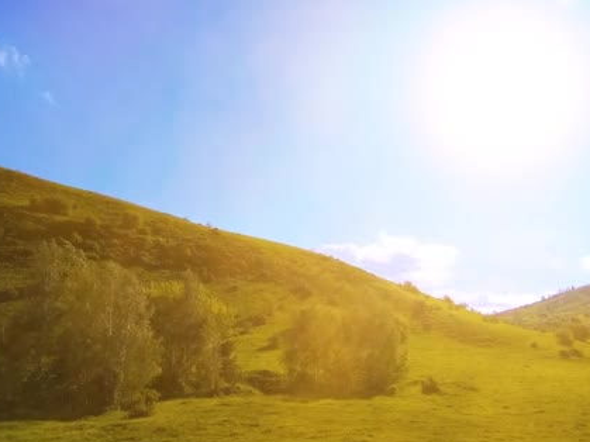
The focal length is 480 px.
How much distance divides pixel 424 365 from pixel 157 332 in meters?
40.2

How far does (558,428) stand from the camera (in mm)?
39946

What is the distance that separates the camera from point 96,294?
43916mm

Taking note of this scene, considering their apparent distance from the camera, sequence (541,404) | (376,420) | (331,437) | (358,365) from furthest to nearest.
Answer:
1. (358,365)
2. (541,404)
3. (376,420)
4. (331,437)

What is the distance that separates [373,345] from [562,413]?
73.9ft

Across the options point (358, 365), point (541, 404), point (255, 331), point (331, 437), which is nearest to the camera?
point (331, 437)

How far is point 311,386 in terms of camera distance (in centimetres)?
5658

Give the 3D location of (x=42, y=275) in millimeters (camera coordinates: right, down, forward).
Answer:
(-22229, 4845, 43808)

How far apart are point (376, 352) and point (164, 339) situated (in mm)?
26166

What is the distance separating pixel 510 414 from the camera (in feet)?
148

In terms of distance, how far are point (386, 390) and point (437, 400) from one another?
260 inches

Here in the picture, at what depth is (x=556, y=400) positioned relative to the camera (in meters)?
51.8

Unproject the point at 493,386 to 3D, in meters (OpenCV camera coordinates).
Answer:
(25.12, 20.95, 59.36)

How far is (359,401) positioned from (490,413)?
12821 millimetres

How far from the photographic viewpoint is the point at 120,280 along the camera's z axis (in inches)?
1789

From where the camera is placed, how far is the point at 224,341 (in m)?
58.5

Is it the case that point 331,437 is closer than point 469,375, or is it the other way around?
point 331,437

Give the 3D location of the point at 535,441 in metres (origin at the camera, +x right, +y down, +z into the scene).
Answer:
(18.44, 16.88, 35.70)

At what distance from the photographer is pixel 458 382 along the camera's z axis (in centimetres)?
6061

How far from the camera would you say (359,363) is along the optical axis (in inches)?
2345

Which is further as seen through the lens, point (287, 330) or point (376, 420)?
point (287, 330)

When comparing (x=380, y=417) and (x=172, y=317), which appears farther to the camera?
(x=172, y=317)

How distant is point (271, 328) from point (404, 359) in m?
24.3
